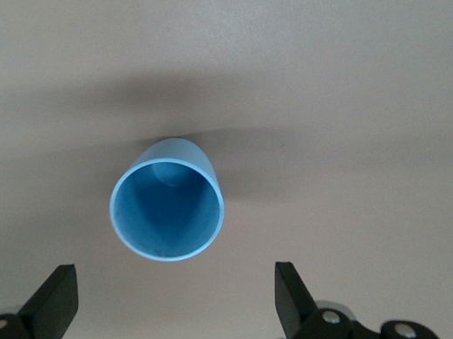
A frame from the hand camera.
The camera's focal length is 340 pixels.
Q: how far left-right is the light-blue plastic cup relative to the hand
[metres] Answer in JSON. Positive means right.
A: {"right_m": -0.018}
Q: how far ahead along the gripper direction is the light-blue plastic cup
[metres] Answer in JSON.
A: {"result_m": 0.155}
